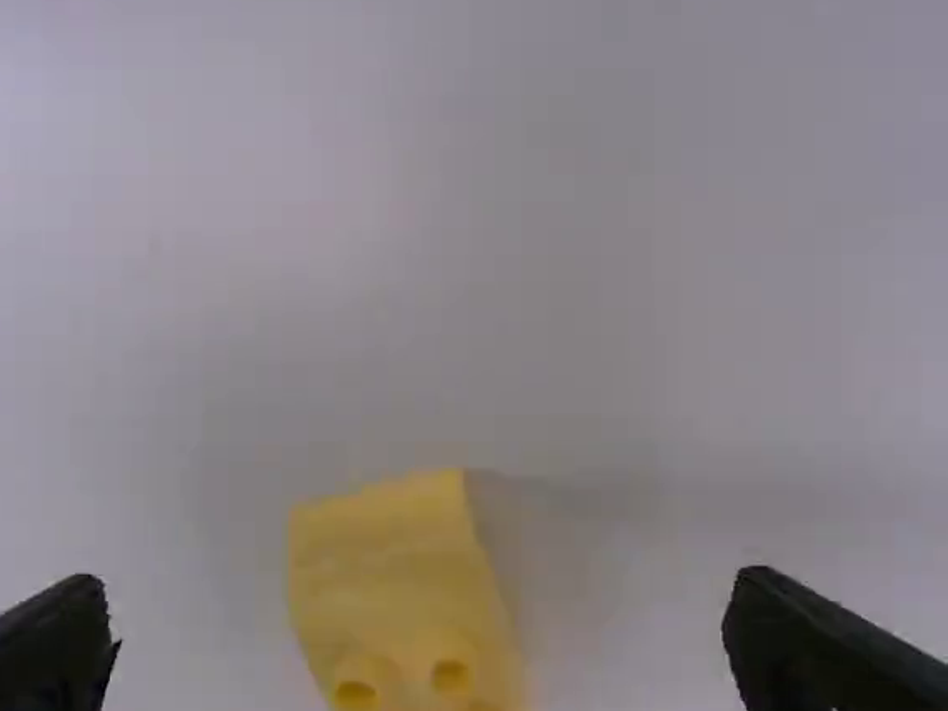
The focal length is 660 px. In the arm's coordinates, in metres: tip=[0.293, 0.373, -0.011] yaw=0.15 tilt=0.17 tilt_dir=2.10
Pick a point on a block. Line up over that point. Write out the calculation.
Block: at (402, 626)
Where the gripper would land: (426, 563)
Error right in the picture ≈ -0.003 m
Error up in the picture ≈ -0.008 m
Picture right, in the arm's axes = (cos(yaw), sin(yaw)) = (cos(0.15), sin(0.15)) = (0.989, 0.149)
Picture up, in the arm's axes = (-sin(yaw), cos(yaw)) = (-0.149, 0.989)
Move = error right × picture right + error up × picture up = -0.003 × (0.989, 0.149) + (-0.008) × (-0.149, 0.989) = (-0.002, -0.008) m
Goal = tip + move = (0.293, 0.373) + (-0.002, -0.008) = (0.291, 0.365) m
Length of the move = √((-0.002)² + (-0.008)²) = 0.008 m
Lined up before the move (within 0.02 m)? 0.008 < 0.02, so yes
